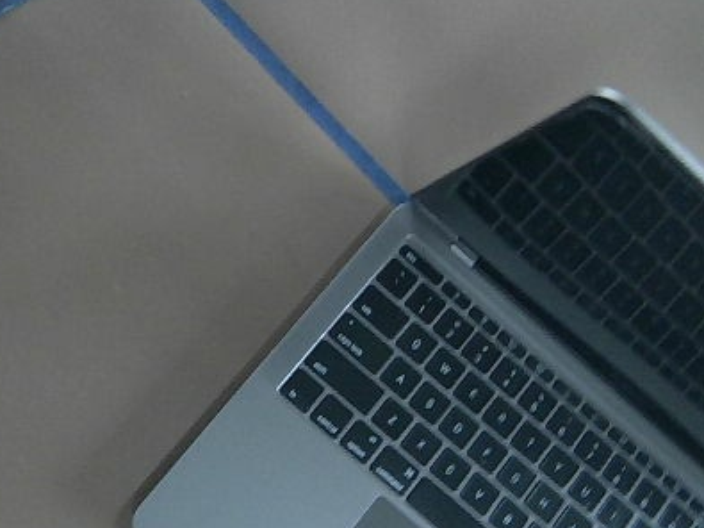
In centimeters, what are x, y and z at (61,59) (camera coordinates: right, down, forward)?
(-14.4, -10.1, 40.2)

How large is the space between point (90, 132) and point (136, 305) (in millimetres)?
89

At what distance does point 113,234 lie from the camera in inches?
15.62

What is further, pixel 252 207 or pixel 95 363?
pixel 252 207

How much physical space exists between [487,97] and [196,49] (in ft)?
0.513

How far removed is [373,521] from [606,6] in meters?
0.308

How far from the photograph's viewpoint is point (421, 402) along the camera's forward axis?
41.7 cm

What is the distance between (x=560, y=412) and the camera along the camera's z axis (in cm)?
43.4

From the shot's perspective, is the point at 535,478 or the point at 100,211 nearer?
the point at 100,211

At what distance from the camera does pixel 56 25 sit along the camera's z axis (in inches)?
15.87

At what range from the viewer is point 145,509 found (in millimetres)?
380

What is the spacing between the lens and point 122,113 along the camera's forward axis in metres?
0.405

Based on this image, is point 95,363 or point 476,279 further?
point 476,279

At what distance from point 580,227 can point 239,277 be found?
166 mm

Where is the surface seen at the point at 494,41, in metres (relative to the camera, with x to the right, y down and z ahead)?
(0.077, -0.120, 0.457)

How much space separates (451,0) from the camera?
45.5 cm

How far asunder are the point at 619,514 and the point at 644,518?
0.015 metres

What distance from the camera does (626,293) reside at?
1.164 ft

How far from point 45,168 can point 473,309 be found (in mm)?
224

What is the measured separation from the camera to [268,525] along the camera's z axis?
39.3 cm

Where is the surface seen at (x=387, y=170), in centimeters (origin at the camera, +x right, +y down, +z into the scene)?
(1.8, -4.9, 43.4)
